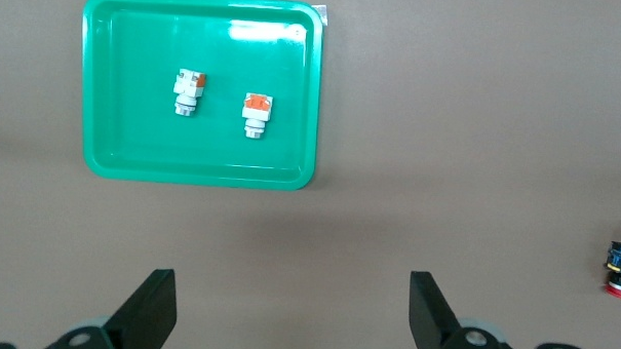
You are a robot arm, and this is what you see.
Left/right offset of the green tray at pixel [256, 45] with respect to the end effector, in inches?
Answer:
3.2 in to the left.
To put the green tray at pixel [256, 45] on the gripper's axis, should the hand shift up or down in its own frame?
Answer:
Up.
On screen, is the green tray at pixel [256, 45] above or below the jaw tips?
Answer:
Above.
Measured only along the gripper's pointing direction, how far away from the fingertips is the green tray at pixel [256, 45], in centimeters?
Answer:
41.8 cm.
